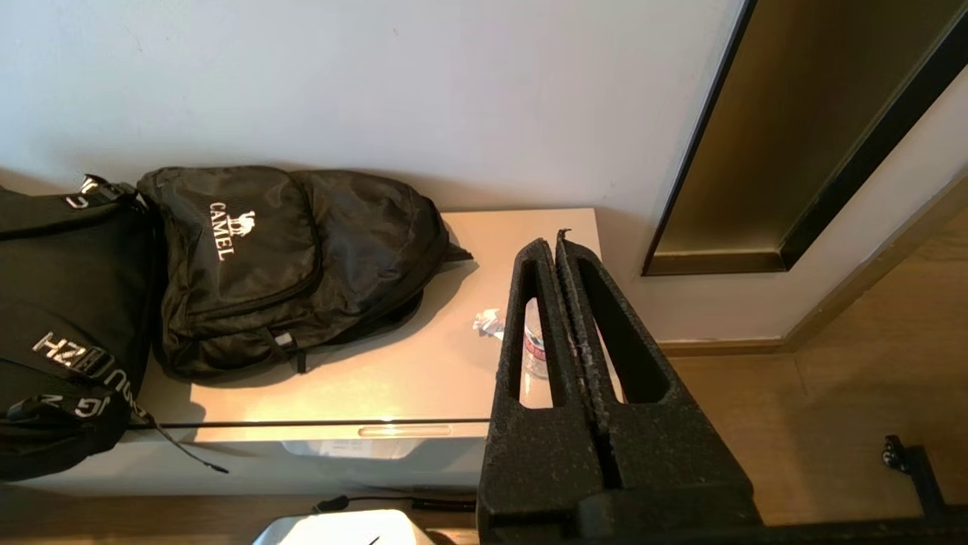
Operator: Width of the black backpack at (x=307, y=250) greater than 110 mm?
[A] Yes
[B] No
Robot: A
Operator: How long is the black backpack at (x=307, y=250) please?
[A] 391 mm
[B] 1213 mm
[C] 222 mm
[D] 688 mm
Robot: A
